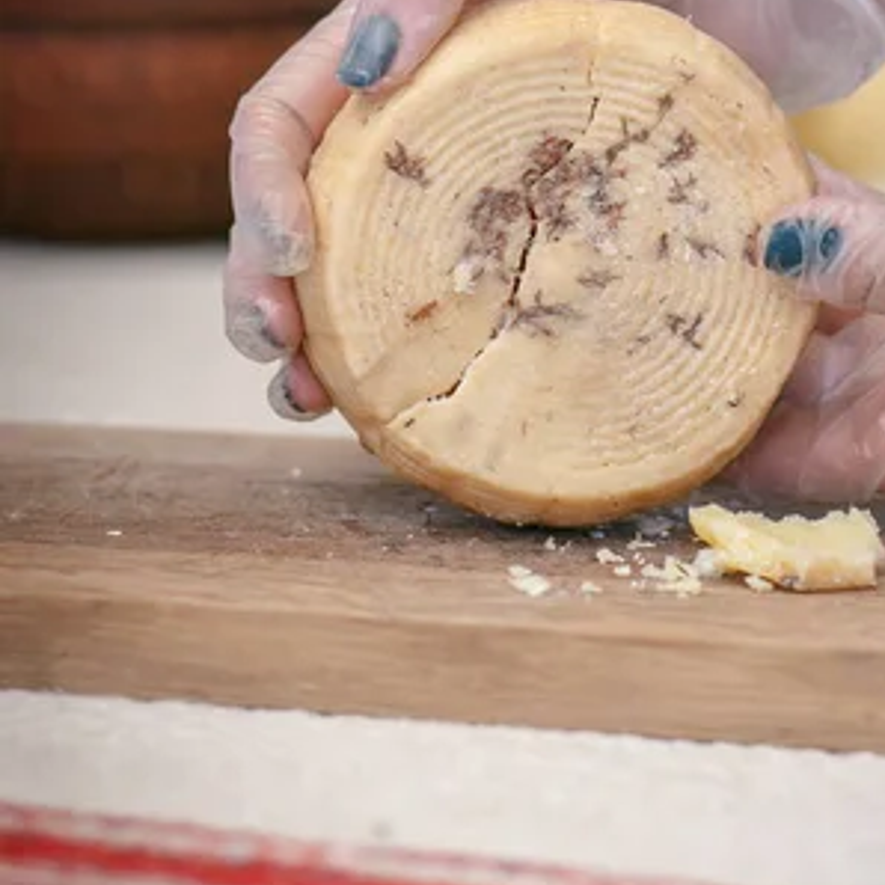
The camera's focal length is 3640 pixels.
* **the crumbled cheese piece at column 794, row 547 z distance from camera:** 790 mm
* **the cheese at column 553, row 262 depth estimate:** 800 mm
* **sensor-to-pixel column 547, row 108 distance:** 803 mm
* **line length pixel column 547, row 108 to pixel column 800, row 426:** 102 mm
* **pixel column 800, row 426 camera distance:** 845 mm
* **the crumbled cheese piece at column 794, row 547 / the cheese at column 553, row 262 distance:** 82 mm
